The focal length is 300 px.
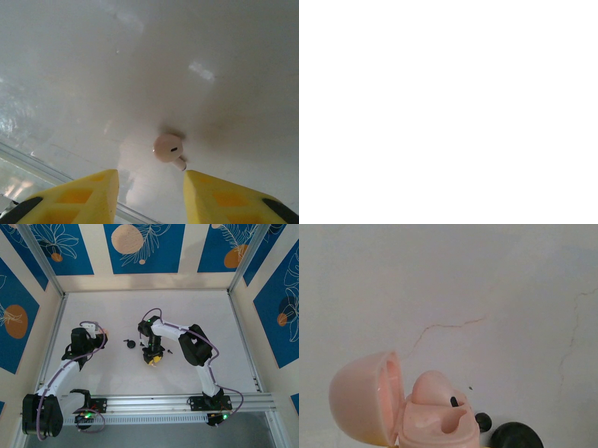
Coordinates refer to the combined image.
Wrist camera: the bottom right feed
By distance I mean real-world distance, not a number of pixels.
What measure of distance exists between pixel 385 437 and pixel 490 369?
0.226m

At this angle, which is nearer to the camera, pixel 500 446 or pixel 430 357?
pixel 500 446

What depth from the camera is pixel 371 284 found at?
28.8 centimetres

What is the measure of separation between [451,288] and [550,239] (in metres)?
0.229

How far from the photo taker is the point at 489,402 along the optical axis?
0.888 ft

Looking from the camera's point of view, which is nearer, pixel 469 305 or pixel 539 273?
pixel 469 305

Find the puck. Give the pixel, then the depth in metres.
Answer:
[517, 445], 0.237 metres

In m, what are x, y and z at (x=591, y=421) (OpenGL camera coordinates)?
(0.148, -0.089, -0.309)

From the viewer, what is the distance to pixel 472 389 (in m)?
0.270

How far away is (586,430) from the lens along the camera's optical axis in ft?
0.981

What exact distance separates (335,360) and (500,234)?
0.965 ft

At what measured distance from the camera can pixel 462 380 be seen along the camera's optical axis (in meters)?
0.272

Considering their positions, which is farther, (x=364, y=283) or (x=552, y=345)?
(x=552, y=345)

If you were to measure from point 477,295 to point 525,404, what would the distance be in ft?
0.430

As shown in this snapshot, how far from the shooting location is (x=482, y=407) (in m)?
0.265

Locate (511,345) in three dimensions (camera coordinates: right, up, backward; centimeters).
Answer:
(6.7, -1.1, -32.0)

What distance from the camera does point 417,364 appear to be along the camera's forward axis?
0.262 m

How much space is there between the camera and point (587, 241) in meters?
0.516
